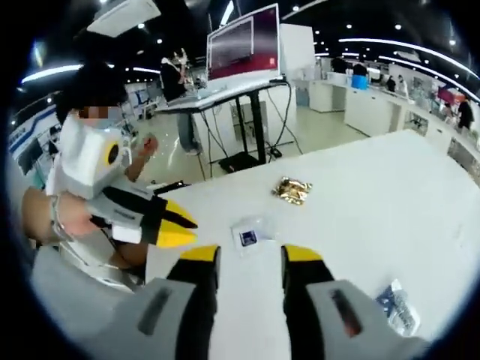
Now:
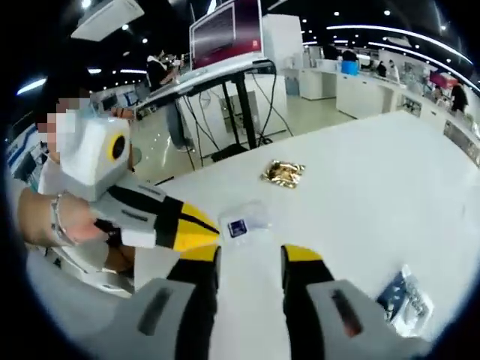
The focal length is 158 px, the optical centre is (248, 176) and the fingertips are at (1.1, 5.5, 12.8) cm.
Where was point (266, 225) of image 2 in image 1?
[274, 236]
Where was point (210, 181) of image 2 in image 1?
[222, 192]
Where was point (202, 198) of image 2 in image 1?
[214, 208]
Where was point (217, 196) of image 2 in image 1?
[229, 207]
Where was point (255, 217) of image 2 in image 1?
[264, 228]
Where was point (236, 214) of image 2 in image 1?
[247, 226]
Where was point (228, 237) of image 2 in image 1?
[239, 245]
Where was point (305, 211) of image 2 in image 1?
[310, 226]
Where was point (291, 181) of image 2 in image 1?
[298, 198]
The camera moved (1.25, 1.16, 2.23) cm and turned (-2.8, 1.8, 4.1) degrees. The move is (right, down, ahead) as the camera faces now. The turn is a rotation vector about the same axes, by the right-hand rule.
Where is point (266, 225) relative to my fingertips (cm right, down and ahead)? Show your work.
Match in image 1: (274, 236)
Lens distortion: small
Without the rotation = (274, 236) rotated by (2.8, -1.8, -4.1) degrees = (272, 225)
Shift in x = 272 - 266 = 6 px, too small to triangulate
Estimated depth: about 19.3 cm
Right of the camera: about 2.3 cm
Down from the camera: about 6.3 cm
From the fingertips = (right, down, depth) - fingertips = (2.3, 6.3, 19.3) - (1.1, 5.5, 12.8) = (1.2, 0.8, 6.5) cm
Is that point where the fingertips would close? no
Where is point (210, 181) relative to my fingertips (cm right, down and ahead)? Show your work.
Match in image 1: (222, 192)
Lens distortion: small
Without the rotation = (222, 192) rotated by (2.8, -1.8, -4.1) degrees = (218, 186)
Shift in x = 218 - 210 = 8 px, too small to triangulate
Estimated depth: about 28.1 cm
Right of the camera: about -7.0 cm
Down from the camera: about 1.0 cm
From the fingertips = (right, down, depth) - fingertips = (-7.0, 1.0, 28.1) - (1.1, 5.5, 12.8) = (-8.1, -4.5, 15.3) cm
Is that point where the fingertips would close? no
